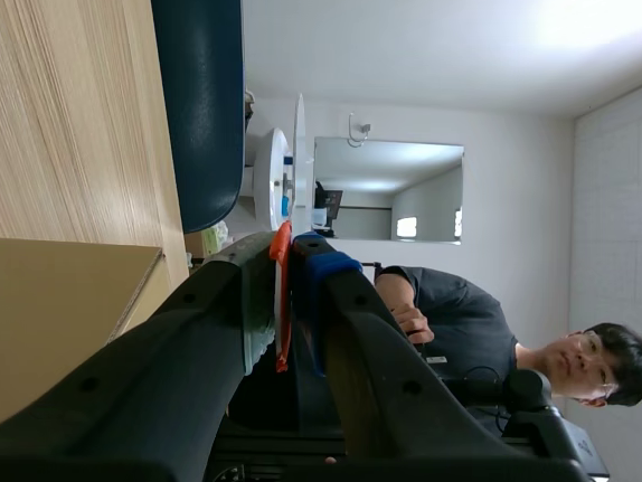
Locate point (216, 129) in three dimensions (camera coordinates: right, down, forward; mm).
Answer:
(-135, -145, 569)

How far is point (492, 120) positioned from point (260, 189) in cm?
149.6

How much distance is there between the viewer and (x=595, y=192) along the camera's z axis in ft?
8.08

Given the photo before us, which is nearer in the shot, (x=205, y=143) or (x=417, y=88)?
(x=205, y=143)

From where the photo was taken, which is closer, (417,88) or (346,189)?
(417,88)

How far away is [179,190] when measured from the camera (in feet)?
1.87

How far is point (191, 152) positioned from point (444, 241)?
7.890 feet

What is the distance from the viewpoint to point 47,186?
27.8 centimetres

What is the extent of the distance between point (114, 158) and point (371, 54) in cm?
193.7

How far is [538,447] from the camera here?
842 millimetres

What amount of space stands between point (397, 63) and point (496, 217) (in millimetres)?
1141

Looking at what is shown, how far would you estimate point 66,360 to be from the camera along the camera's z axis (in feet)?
0.47

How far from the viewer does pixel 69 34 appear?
0.29 meters

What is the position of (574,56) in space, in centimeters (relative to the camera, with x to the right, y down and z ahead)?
(116.5, -85.0, 196.0)

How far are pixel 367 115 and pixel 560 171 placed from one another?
1.25 m

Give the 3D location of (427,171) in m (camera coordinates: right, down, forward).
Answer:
(0.702, -0.456, 2.863)

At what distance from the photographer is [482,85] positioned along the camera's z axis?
232.2 cm

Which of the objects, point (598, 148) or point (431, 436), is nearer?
point (431, 436)

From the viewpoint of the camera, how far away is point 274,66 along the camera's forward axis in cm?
226.7

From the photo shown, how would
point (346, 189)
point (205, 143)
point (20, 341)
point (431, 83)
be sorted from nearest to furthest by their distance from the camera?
point (20, 341)
point (205, 143)
point (431, 83)
point (346, 189)

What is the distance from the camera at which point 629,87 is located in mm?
2206

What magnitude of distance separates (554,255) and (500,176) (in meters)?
0.59

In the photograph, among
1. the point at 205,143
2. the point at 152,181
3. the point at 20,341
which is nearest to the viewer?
the point at 20,341
